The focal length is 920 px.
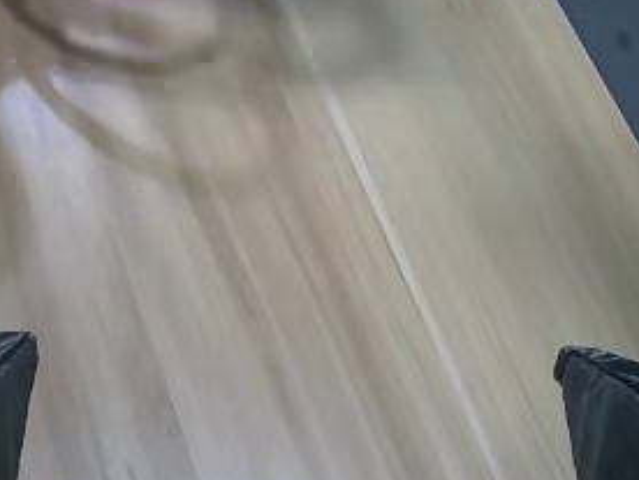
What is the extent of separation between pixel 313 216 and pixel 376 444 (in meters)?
0.07

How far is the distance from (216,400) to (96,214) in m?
0.07

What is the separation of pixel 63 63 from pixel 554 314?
170mm

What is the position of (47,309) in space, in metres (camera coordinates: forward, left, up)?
(0.248, 0.076, -0.019)

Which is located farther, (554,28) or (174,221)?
(554,28)

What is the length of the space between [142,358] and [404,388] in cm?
7.5

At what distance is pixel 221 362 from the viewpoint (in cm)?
25.3

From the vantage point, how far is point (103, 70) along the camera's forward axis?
0.29 m

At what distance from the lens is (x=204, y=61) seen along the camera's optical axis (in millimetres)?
300

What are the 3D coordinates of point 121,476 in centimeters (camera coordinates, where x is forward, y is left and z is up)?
(23.1, 5.2, -6.1)

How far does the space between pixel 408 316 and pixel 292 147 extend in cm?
6.5

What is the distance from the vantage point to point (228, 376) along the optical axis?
0.824 feet

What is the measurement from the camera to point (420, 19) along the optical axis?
329 millimetres

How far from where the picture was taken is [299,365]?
0.26m

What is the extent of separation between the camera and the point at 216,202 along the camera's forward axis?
27.6cm

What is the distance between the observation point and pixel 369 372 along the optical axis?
0.26m

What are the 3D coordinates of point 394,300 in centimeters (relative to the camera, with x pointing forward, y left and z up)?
(27.5, -2.2, -1.8)

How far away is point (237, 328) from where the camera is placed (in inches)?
10.19

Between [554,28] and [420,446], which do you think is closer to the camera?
[420,446]
